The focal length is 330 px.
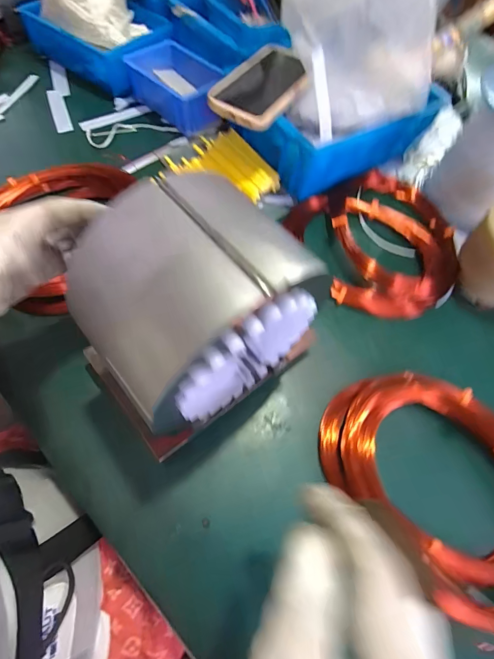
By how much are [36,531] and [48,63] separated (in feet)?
2.283

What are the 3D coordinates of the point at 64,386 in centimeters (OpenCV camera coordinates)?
(-18.3, 5.8, 32.7)

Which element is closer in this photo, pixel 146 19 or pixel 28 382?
pixel 28 382

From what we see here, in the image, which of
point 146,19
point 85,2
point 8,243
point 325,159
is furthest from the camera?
point 146,19

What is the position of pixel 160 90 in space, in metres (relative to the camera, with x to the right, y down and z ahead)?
(-0.134, -0.365, 0.520)

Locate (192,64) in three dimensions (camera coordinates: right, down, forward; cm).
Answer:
(-8.6, -41.5, 53.4)

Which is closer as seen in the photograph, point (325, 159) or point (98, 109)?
point (325, 159)

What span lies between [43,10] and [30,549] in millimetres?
745

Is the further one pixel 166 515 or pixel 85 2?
pixel 85 2

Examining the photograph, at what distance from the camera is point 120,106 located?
20.99 inches

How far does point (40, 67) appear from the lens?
0.564m

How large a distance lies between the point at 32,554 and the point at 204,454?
16.7 cm

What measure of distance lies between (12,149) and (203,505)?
0.565 meters

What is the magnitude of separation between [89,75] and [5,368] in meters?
0.515

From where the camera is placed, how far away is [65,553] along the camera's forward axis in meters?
0.298

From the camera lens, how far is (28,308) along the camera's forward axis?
0.355 metres

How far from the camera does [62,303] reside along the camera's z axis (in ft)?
1.172

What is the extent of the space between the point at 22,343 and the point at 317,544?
346mm

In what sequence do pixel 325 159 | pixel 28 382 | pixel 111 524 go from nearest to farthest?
pixel 111 524
pixel 28 382
pixel 325 159

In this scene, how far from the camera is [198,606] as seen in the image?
0.249 m

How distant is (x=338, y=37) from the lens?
39.2 cm

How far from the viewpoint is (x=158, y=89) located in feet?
1.708

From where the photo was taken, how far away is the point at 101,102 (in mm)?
535
